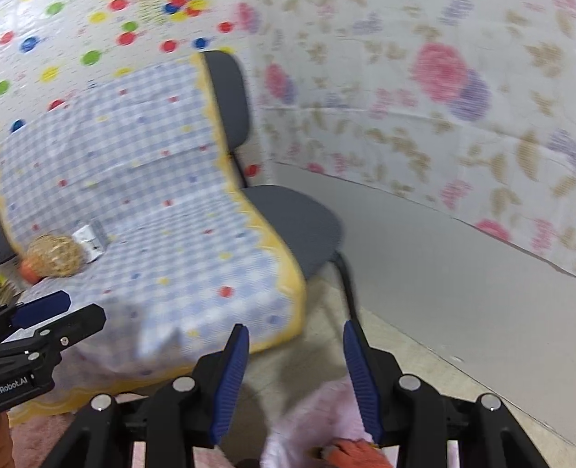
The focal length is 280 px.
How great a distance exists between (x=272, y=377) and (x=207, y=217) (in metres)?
0.463

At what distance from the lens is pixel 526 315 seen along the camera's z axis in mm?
385

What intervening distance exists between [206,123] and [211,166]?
9.9cm

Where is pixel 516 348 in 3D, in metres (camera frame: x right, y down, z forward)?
(0.488, 0.228, 0.417)

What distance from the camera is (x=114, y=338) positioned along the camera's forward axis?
27.2 cm

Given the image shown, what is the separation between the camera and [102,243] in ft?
1.563

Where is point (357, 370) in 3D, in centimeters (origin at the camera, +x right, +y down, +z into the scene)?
(2.5, 4.8, 9.0)

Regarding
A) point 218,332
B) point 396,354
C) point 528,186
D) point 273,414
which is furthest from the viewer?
point 396,354

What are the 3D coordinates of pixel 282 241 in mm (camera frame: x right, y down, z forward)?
(-8, 9, 377)

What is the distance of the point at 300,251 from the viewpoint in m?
0.358

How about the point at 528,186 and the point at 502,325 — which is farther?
the point at 502,325

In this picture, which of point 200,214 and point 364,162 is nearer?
point 200,214

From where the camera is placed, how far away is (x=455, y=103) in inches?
14.96

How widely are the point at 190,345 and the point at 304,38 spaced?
2.260 ft

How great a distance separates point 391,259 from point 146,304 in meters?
0.565

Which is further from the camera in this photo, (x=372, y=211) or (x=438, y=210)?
(x=372, y=211)

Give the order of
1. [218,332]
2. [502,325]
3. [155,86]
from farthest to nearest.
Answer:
[155,86] > [502,325] > [218,332]

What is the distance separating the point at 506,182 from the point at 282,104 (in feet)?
2.030

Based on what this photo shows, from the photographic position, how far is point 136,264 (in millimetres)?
397

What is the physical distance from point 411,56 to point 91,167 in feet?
2.182

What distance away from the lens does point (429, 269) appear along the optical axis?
0.580m

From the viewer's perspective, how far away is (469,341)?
533mm

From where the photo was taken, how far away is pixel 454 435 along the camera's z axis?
2.22 inches
